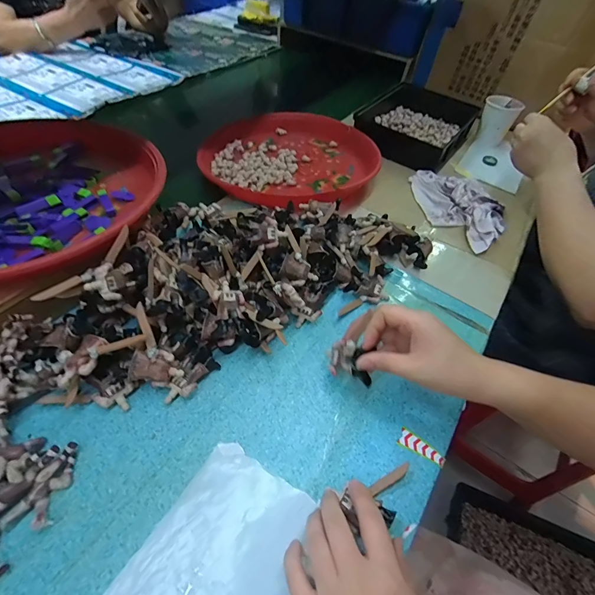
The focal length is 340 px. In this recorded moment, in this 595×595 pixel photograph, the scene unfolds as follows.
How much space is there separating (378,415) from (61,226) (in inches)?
15.87

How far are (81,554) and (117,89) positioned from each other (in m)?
0.851

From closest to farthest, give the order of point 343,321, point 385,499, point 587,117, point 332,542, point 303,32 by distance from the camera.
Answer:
point 332,542 → point 385,499 → point 343,321 → point 587,117 → point 303,32

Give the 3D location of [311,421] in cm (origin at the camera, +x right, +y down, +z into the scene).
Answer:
(1.5, 12.6, 34.3)

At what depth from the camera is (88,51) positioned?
882 mm

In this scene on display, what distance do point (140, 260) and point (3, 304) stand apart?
13.1 centimetres

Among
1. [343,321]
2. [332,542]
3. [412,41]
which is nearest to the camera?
[332,542]

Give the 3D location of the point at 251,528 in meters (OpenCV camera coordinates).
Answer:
(-0.038, 0.192, 0.281)

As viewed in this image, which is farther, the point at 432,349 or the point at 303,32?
the point at 303,32

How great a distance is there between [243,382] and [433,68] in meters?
0.821

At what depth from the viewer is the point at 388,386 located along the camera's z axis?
374mm

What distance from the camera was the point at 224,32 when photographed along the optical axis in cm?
105.2

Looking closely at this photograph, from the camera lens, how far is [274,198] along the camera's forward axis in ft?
1.718

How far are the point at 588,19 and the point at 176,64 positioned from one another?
2.882ft

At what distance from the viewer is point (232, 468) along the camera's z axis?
30.8 centimetres

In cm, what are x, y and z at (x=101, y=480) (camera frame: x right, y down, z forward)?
(-17.1, 16.0, 29.4)

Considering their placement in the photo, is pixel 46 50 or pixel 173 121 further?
pixel 173 121

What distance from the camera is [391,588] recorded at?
21.4 cm

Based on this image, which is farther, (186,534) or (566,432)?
(566,432)

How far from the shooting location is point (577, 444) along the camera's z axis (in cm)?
31.3

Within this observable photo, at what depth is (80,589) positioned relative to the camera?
0.250 m

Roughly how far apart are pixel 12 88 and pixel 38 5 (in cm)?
37.4

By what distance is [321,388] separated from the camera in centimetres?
36.8
